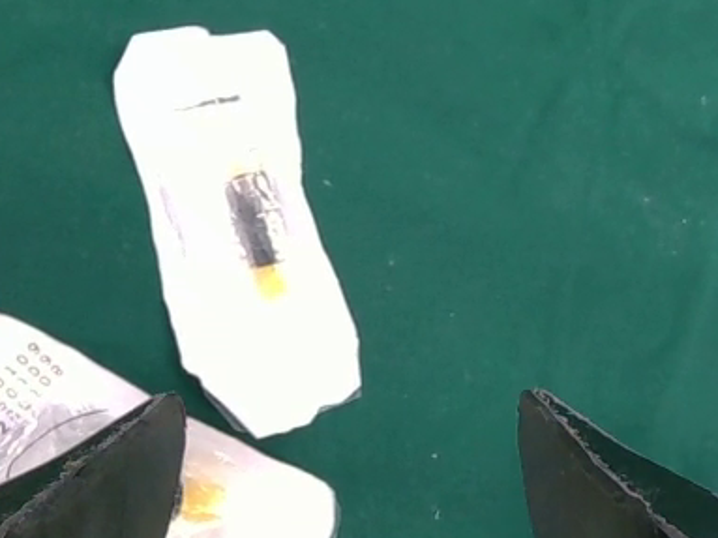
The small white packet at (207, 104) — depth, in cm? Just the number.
20.3
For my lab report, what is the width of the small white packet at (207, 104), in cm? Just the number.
4.5
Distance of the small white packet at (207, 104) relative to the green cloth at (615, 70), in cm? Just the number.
17.4
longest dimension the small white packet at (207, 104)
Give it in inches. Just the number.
4.5
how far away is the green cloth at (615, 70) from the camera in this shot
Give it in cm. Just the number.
29.6
